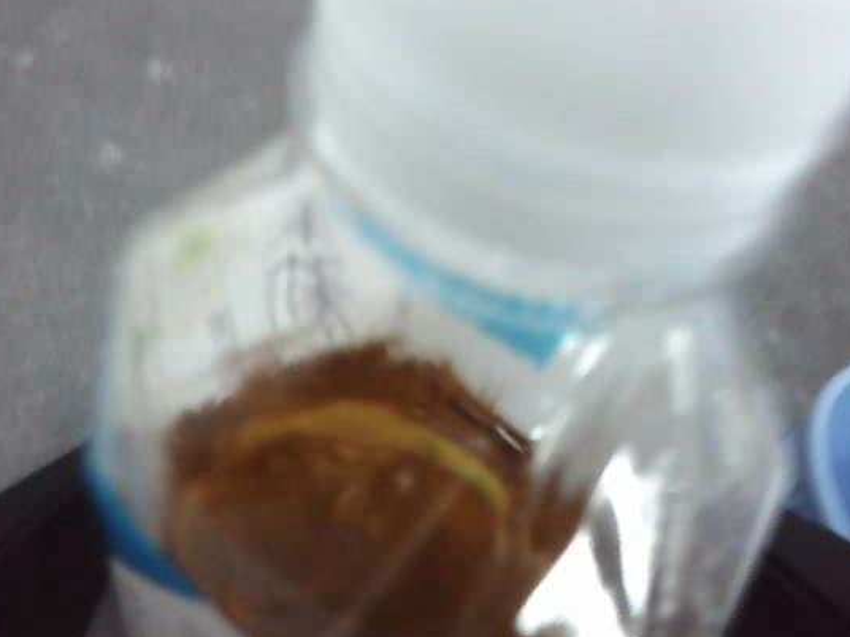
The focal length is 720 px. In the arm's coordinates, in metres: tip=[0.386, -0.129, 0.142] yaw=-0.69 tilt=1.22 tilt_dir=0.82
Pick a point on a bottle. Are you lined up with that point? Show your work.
Bottle: pixel (378, 485)
Spot straight below the gripper: (346, 561)
Offset right in the picture ≈ 0.009 m
Offset up in the picture ≈ 0.025 m
Picture right, in the arm's axes = (cos(yaw), sin(yaw)) = (cos(-0.69), sin(-0.69)) = (0.771, -0.637)
Picture up, in the arm's axes = (-sin(yaw), cos(yaw)) = (0.637, 0.771)
Move = offset right × picture right + offset up × picture up = 0.009 × (0.771, -0.637) + 0.025 × (0.637, 0.771) = (0.023, 0.014) m
Target = tip + move = (0.386, -0.129) + (0.023, 0.014) = (0.409, -0.115) m
Length of the move = √(0.023² + 0.014²) = 0.027 m
Lined up (within 0.02 m)? 0.027 ≥ 0.02, so no
